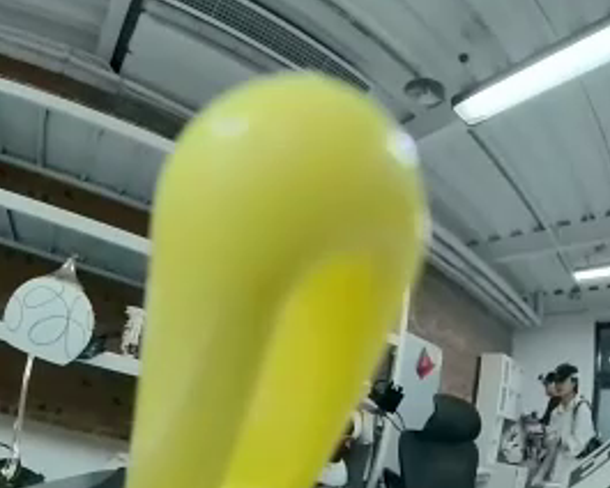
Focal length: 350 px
Distance between the spot at (364, 463) and the spot at (208, 93) please
Give it in cm.
220 cm

What's the z-distance of the spot at (10, 261) from the camera in cm?
125 cm

Say the depth of the spot at (208, 93). Give it in cm.
196 cm

Is the distance from the camera to the spot at (49, 390) greater than the distance to the spot at (100, 5)? Answer yes or no.
no

Which has the lower depth value, the spot at (263, 54) or the spot at (440, 164)?
the spot at (263, 54)

Estimate the distance from the camera to the spot at (364, 463). Give it in cm.
172 cm

Kindly provide the distance between the spot at (100, 5) and the spot at (263, 54). Give it in cm.
102 cm

